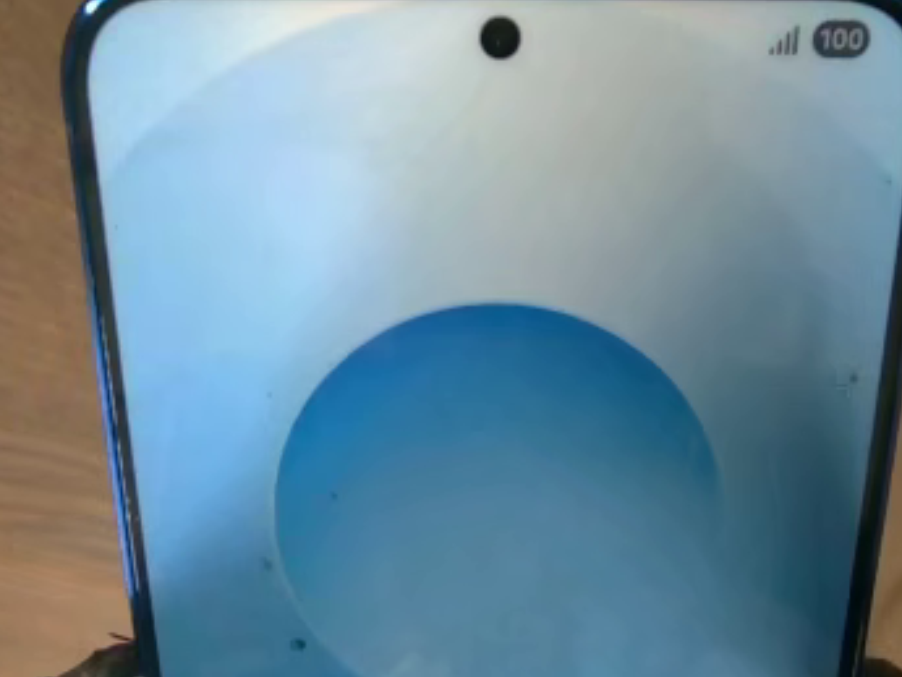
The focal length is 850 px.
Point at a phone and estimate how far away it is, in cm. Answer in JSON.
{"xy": [505, 213], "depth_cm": 7.9}
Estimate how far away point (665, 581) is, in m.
0.087
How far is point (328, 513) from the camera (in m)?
0.086
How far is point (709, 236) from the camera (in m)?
0.078
